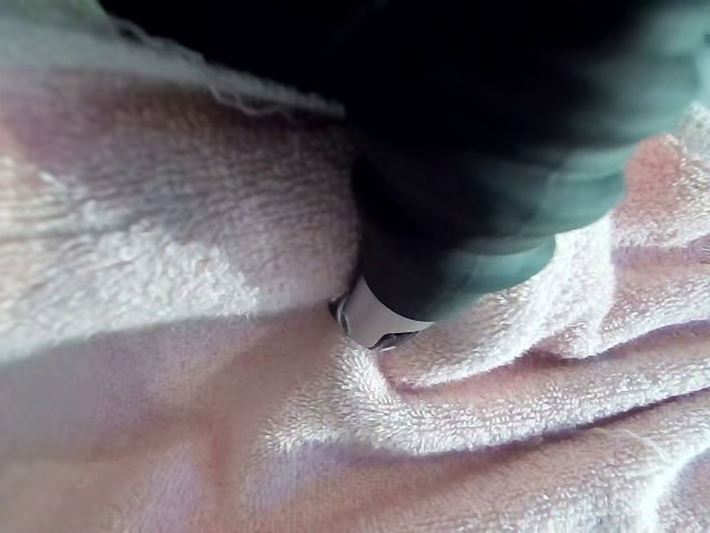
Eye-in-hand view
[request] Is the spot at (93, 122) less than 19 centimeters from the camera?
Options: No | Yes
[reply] Yes
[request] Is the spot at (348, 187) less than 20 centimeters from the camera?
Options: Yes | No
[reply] Yes
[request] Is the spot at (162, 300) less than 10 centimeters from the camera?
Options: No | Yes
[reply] Yes
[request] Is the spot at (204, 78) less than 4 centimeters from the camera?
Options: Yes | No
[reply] No
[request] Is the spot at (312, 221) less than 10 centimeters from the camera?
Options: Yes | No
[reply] Yes
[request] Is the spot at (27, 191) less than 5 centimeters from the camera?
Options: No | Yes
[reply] No
